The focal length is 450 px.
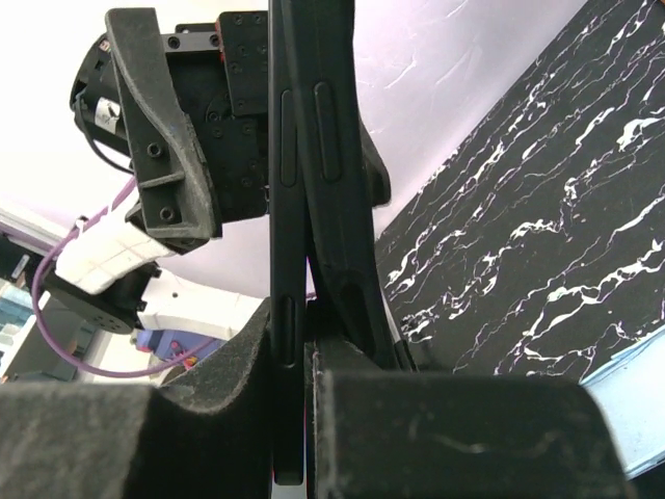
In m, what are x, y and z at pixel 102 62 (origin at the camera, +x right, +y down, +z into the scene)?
(-0.135, -0.109, 0.259)

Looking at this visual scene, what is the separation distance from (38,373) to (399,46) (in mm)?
971

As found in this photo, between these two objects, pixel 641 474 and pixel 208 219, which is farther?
pixel 641 474

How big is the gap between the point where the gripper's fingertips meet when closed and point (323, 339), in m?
0.047

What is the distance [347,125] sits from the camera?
91 millimetres

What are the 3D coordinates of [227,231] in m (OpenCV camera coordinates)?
(-0.188, -0.032, 0.796)

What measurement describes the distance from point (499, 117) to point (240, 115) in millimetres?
569

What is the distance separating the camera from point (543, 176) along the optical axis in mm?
556

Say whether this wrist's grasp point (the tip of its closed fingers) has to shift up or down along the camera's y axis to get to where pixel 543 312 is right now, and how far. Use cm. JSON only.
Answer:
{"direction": "down", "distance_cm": 4.5}

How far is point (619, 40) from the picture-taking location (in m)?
0.563

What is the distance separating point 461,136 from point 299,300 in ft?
2.337

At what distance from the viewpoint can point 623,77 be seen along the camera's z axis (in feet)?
1.737

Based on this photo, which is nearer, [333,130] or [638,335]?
[333,130]

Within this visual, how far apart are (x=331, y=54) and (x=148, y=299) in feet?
1.622

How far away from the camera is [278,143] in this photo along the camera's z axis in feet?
0.310

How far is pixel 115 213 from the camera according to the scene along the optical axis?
40.5cm

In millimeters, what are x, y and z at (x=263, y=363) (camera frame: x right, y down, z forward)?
(-15, 24, 94)

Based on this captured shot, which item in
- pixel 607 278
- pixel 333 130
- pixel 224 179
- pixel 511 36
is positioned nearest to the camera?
pixel 333 130

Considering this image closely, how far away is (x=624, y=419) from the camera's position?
35.1 centimetres

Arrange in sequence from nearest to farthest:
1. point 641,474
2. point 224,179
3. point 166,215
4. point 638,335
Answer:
point 166,215 → point 224,179 → point 641,474 → point 638,335

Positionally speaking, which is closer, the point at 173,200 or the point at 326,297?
the point at 326,297

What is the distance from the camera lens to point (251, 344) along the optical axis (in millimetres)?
98

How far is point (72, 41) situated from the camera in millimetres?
606

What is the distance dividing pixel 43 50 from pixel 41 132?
4.76 inches

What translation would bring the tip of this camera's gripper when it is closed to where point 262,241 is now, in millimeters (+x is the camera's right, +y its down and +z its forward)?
(-116, -33, 670)

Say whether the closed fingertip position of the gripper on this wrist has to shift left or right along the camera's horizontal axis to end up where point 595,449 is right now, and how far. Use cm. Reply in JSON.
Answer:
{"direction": "right", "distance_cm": 3.1}

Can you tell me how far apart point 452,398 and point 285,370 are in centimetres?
7.2
